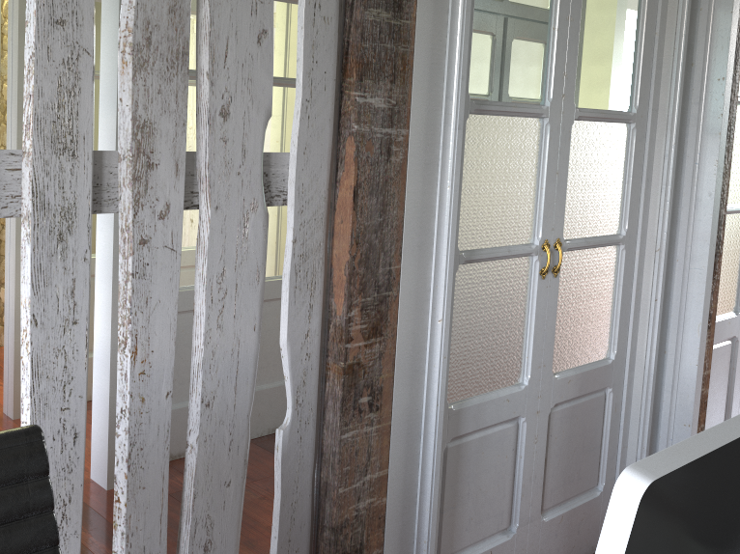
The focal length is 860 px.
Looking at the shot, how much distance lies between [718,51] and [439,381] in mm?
1597

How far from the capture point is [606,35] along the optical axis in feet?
8.84

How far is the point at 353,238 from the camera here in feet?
6.49

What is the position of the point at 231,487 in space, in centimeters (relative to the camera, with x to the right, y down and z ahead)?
(-30, 46, 191)

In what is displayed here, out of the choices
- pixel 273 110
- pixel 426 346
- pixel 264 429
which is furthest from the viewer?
pixel 273 110

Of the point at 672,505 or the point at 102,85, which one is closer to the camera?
the point at 672,505

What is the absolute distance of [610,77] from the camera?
108 inches

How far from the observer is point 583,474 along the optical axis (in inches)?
119

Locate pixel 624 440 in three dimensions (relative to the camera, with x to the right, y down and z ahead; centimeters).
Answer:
(90, 57, 315)

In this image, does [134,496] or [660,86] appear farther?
[660,86]

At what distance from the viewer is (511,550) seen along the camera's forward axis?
9.05 feet

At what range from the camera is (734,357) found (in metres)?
3.78

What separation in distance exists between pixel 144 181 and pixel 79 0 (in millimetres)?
355

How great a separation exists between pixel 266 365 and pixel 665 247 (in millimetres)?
1825

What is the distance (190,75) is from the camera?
3357 millimetres

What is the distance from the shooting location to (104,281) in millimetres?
3213

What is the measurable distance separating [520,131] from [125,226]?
1.28 meters

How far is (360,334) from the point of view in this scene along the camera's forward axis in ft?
6.73

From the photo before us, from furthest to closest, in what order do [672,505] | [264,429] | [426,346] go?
[264,429]
[426,346]
[672,505]

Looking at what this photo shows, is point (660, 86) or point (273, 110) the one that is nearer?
point (660, 86)

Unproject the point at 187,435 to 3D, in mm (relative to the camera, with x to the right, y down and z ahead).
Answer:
(-384, 333, 1816)

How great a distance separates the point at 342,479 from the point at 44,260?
36.7 inches

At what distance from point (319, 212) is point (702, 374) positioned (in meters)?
1.83
